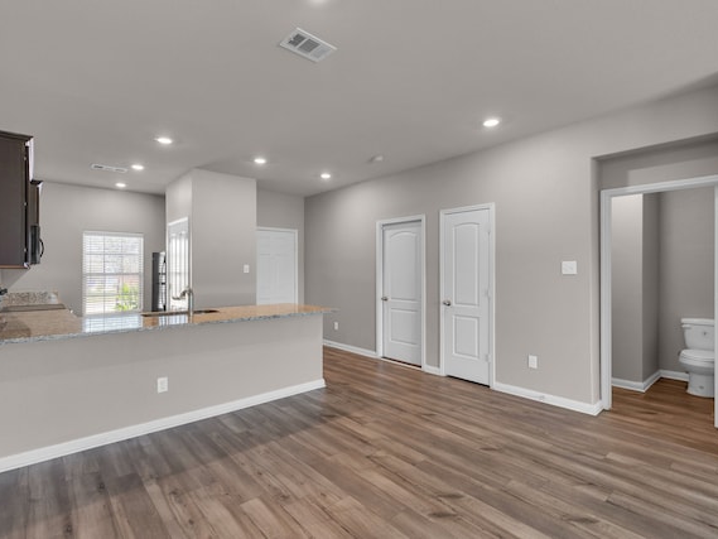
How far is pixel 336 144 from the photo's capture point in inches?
163

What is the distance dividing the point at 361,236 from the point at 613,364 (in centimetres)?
353

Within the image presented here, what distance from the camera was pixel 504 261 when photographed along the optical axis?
13.5 ft

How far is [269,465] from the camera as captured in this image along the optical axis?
101 inches

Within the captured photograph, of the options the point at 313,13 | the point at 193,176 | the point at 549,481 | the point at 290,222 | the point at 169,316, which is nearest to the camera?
the point at 313,13

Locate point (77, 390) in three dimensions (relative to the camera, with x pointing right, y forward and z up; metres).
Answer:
(-1.99, 2.72, -0.85)

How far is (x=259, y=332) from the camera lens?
3738 mm

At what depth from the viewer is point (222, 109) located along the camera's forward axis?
321 centimetres

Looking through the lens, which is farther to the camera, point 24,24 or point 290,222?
point 290,222

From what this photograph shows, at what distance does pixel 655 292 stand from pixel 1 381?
6204mm

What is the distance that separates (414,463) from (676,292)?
412 centimetres

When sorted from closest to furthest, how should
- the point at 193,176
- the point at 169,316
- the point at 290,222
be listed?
the point at 169,316, the point at 193,176, the point at 290,222

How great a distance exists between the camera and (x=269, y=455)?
270cm

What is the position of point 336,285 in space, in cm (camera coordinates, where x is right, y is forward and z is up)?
(-37, 633, -26)

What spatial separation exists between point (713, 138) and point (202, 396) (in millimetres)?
4549

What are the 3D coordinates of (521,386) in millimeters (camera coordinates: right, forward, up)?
(1642, 3994, -1185)

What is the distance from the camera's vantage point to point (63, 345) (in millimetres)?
2663

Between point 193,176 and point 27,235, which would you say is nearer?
point 27,235

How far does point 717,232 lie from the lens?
9.93 feet

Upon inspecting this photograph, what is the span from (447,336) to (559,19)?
3362 mm

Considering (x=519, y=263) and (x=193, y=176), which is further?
(x=193, y=176)

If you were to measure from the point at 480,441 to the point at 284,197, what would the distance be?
16.3ft

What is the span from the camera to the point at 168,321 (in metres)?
3.10
